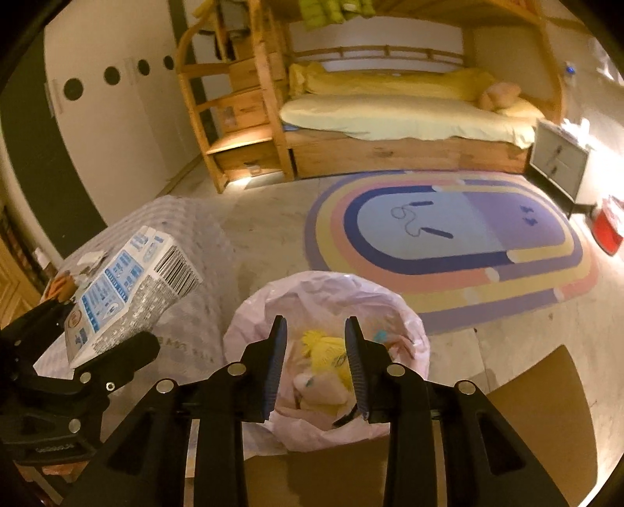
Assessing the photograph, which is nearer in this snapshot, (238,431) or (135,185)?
(238,431)

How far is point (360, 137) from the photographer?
3.433 ft

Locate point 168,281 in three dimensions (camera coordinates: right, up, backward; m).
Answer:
(-0.187, -0.020, -0.264)

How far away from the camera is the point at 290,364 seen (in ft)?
1.40

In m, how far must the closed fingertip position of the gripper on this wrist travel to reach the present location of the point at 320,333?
0.34

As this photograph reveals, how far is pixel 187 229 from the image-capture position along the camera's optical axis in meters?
0.38

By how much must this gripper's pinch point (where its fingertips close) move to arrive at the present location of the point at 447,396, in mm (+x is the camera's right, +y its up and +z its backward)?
(47, -11, 62)

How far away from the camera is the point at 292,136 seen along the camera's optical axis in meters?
1.08

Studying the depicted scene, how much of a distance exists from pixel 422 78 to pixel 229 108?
1.77 m

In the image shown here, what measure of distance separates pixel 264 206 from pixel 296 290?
2.756 ft

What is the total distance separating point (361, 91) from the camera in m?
1.55

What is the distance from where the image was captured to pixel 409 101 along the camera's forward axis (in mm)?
1153

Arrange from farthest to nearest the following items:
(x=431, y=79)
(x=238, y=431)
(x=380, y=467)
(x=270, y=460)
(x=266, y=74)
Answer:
(x=431, y=79)
(x=266, y=74)
(x=270, y=460)
(x=380, y=467)
(x=238, y=431)

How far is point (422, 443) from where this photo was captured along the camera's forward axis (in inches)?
1.82

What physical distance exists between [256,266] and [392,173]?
85.8 cm

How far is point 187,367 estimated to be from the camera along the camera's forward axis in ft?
0.66

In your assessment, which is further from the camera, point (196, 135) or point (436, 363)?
point (196, 135)

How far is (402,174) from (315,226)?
23.68 inches

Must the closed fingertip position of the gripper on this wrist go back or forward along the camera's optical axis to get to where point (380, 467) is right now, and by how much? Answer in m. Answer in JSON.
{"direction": "forward", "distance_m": 0.042}

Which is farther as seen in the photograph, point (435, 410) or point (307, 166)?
point (307, 166)

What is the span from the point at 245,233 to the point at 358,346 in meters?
0.97

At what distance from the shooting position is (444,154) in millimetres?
1064

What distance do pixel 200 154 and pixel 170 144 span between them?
473 millimetres

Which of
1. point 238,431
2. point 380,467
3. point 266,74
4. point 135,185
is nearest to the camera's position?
point 238,431

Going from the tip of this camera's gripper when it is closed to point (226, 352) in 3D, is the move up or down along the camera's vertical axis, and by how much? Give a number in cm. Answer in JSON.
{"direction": "down", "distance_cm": 8.3}

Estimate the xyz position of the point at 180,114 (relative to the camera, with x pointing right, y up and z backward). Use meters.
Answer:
(-1.230, 1.371, -1.613)

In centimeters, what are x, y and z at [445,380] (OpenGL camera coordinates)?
(31.1, -27.5, -46.4)
